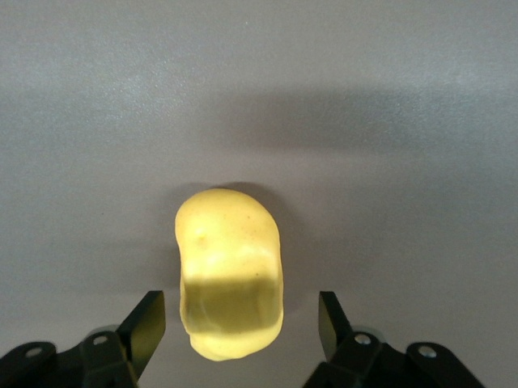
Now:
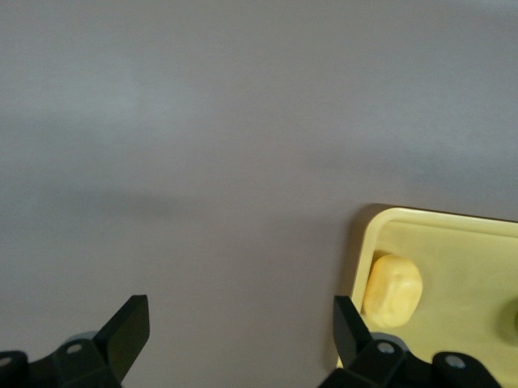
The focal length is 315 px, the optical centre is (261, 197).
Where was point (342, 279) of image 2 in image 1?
out of view
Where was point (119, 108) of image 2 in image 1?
[201, 53]
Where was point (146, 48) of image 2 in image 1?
out of view
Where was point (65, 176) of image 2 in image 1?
[84, 229]
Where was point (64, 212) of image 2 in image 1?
[90, 303]
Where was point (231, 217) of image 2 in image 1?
[459, 274]
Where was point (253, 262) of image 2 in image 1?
[494, 354]
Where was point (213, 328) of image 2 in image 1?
out of view
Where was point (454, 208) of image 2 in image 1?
out of view
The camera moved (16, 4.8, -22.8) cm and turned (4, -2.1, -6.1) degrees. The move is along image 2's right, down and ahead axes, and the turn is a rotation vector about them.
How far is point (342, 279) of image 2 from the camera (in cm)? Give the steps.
Match in image 1: out of view, so can't triangulate
Depth: about 42.2 cm
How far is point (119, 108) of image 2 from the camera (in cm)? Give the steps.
Match in image 1: (201, 53)
Lens distortion: small
With the camera's turn undone = (201, 53) rotated by (-4, 2.1, 6.1) degrees = (228, 75)
Shift in x = 228 - 119 = 109 px
Pixels from centre = 228 - 261 = -33 px
Depth = (focal length * move right - pixels from centre * move ahead) / shift = (315 * 16 - (-33) * (-22.8)) / 109 = (5040 - 752.4) / 109 = 4287.6 / 109 = 39.3 cm
